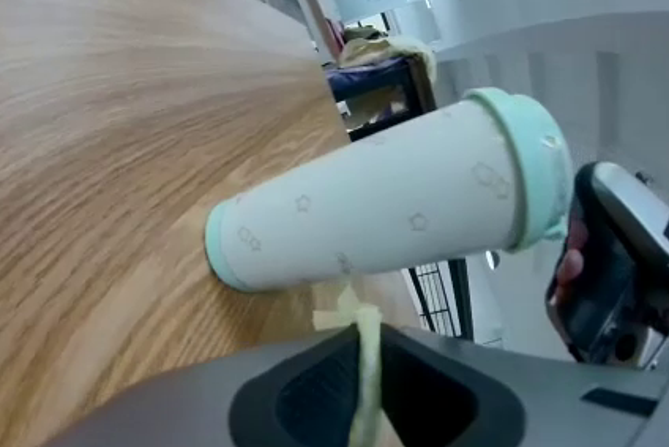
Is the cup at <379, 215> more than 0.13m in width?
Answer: Nope.
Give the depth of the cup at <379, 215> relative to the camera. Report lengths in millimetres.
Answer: The cup at <379, 215> sits about 99mm away.
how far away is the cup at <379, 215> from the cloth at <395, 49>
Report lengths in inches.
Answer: About 27.5in apart.
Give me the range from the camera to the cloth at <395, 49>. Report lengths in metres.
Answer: The depth is 0.614m.
